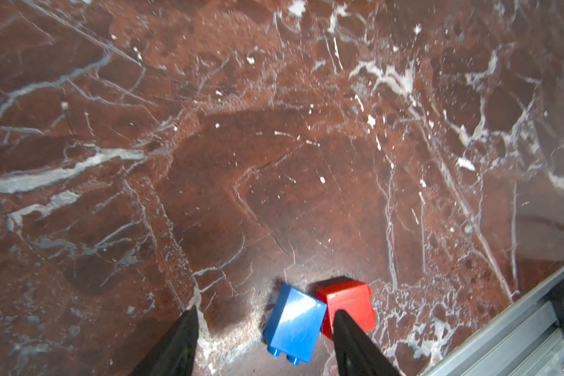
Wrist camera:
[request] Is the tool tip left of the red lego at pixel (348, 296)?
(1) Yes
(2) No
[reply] 1
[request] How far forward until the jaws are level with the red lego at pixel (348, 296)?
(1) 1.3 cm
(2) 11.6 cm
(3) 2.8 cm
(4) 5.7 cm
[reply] 4
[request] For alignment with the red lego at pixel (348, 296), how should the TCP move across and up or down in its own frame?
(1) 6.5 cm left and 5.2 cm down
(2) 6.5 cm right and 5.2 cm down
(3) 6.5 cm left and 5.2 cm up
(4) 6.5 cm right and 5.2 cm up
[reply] 2
